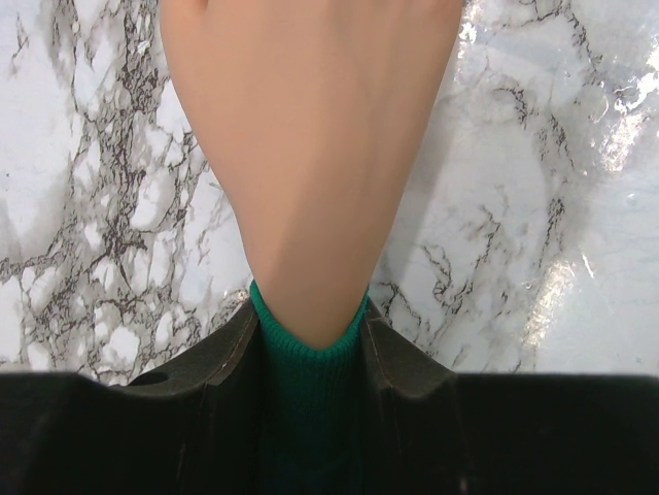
Query: I'd like the distance from the camera to point x=584, y=459. In centimeters, please. Return JSON.
Result: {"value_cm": 3.0}
Query: camera distance: point x=146, y=330 less than point x=275, y=100? Return JSON.
Result: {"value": false}
Query: Any idea how far point x=569, y=294 is from point x=181, y=145 (centimeters)? Return JSON.
Result: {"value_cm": 20.7}
Query: How far is point x=181, y=145 from me, looking through this camera (centimeters)? Return JSON.
Result: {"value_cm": 21.9}
Query: In this photo, does point x=569, y=294 lie less than 10cm from the point the shot was taken from? Return JSON.
Result: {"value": false}
Query: Kindly provide the distance between point x=504, y=275 and point x=146, y=330. In centimeters, please. Return JSON.
Result: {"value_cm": 20.0}
Query: Say the depth of point x=253, y=15. In centimeters, please. Return JSON.
Result: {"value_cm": 10.3}
